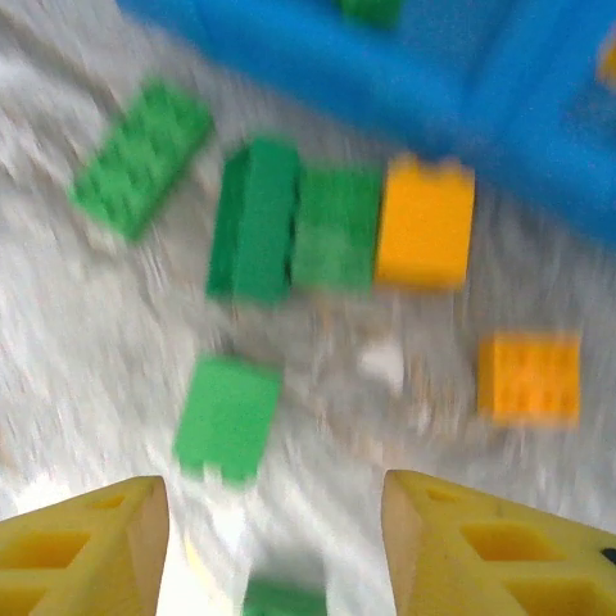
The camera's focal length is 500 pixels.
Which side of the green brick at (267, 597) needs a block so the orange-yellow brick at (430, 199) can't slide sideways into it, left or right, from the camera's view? right
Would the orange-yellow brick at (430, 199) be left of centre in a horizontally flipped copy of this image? yes
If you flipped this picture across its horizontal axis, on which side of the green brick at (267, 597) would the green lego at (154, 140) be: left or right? left
